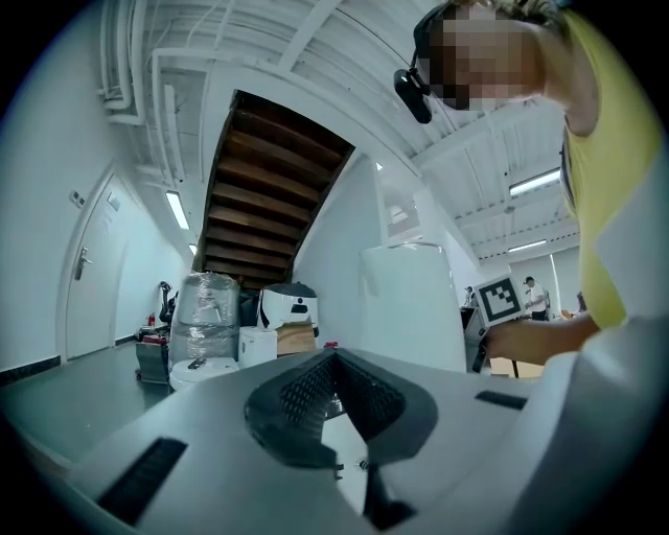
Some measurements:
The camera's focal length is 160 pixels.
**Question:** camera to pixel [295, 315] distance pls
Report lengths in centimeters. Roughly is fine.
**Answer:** Around 135 cm.

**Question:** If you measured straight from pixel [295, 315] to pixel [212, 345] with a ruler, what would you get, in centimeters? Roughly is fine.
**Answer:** It's about 74 cm.

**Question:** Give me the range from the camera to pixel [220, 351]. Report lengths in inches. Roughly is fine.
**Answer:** 40 in from the camera.

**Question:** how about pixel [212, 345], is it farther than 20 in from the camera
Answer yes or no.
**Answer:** Yes

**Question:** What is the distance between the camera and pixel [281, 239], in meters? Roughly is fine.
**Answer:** I'd say 2.13 m.

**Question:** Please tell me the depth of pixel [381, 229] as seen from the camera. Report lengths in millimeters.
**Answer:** It's roughly 1215 mm from the lens.

